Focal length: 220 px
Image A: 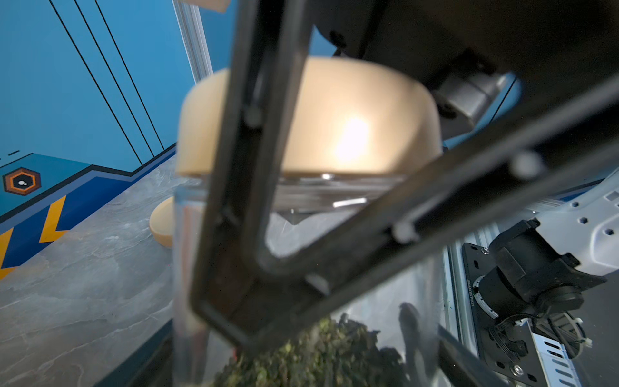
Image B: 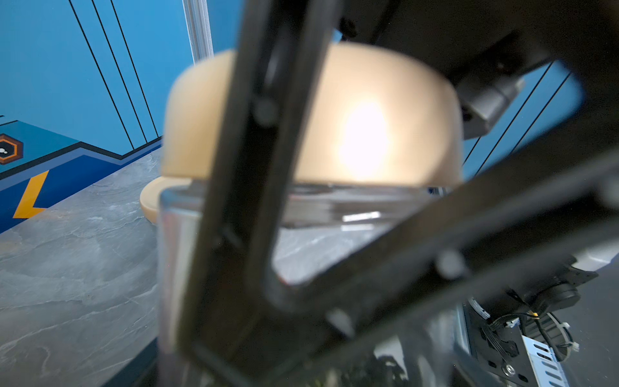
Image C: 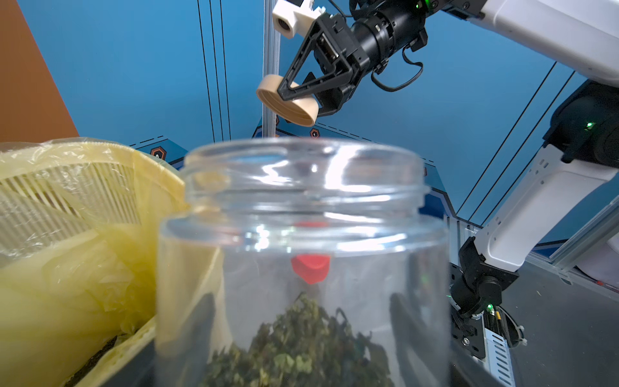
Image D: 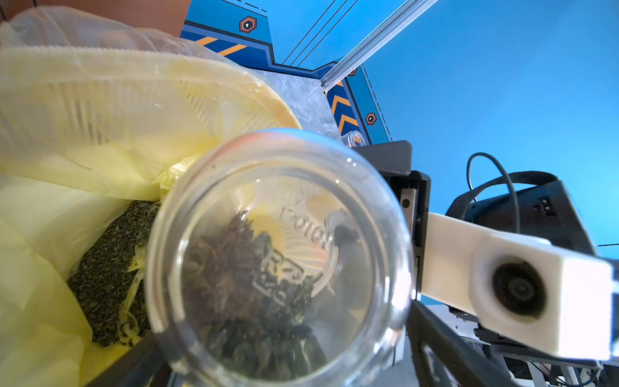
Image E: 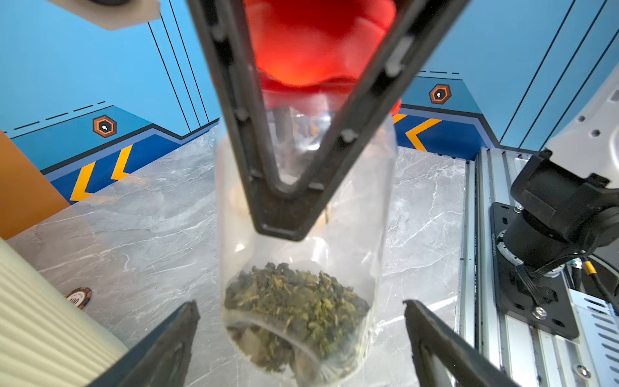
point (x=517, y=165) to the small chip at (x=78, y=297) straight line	814 millimetres
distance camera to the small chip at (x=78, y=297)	303 millimetres
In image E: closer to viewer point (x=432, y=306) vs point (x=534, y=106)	point (x=432, y=306)
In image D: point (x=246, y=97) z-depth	218 millimetres
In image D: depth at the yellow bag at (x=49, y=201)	197 millimetres
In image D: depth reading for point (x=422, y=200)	153 millimetres
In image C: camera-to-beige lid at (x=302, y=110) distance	273 millimetres
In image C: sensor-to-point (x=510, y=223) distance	337 millimetres
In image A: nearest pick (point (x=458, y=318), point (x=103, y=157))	point (x=458, y=318)
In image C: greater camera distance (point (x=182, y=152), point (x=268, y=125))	point (x=268, y=125)
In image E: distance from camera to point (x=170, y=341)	76 millimetres
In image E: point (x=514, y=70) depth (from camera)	431 millimetres
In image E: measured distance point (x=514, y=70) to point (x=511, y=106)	69 millimetres
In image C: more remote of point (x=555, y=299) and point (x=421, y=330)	point (x=555, y=299)
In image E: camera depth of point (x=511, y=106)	462 millimetres
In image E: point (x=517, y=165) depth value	462 millimetres
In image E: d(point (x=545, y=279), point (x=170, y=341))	418 millimetres
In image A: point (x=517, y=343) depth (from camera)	304 millimetres
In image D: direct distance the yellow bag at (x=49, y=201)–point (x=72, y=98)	120 millimetres
